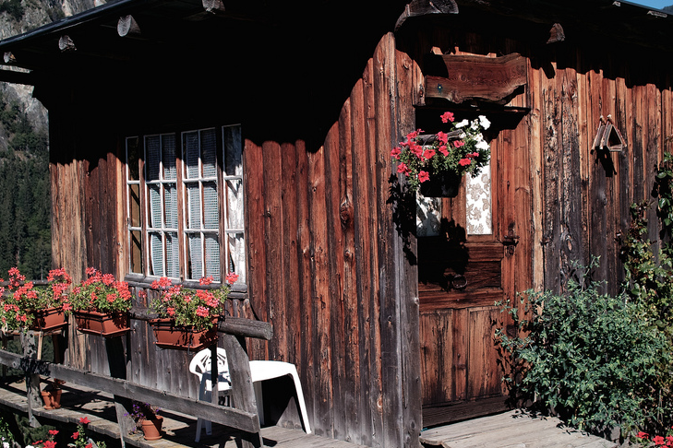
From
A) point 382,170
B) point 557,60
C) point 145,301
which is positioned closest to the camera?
point 382,170

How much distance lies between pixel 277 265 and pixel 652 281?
3437 mm

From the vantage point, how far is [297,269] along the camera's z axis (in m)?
5.81

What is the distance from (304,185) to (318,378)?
1.40 m

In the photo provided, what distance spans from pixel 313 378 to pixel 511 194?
2.07 m

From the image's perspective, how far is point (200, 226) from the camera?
684cm

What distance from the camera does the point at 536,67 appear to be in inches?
240

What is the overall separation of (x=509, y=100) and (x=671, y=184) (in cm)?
232

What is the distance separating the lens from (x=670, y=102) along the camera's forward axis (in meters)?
7.28

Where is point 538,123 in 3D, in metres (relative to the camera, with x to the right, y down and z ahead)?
(1.59, -0.79, 6.09)

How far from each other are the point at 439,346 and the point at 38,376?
11.1 feet

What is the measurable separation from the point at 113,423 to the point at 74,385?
6.04ft

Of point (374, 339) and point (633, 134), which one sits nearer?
point (374, 339)

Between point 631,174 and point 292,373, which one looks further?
point 631,174

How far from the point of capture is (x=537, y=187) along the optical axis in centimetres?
607

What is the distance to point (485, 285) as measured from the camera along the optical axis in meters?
5.87

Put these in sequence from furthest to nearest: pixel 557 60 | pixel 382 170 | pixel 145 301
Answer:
1. pixel 145 301
2. pixel 557 60
3. pixel 382 170

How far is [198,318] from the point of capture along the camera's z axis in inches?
192

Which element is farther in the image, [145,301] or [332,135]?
[145,301]

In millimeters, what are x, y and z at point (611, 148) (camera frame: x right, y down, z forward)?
(2313, -633, 6473)

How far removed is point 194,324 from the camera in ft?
16.2

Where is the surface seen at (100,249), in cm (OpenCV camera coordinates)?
(-243, 26, 815)

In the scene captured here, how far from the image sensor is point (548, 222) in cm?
615
